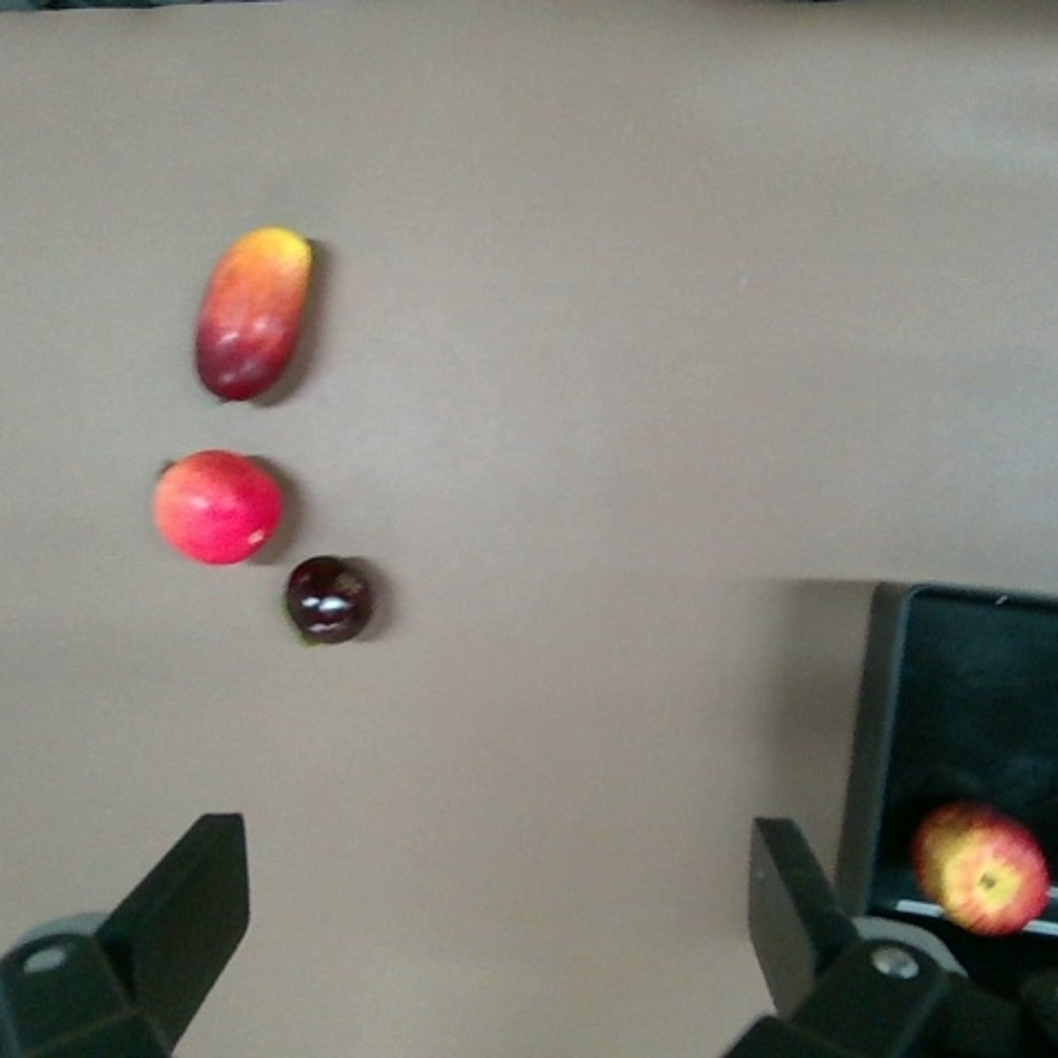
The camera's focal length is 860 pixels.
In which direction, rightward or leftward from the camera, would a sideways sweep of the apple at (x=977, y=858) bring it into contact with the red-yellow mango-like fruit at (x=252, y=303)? Leftward.
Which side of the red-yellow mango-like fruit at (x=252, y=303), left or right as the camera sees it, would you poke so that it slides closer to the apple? Left.
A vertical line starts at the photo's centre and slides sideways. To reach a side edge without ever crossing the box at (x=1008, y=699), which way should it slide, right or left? Left.
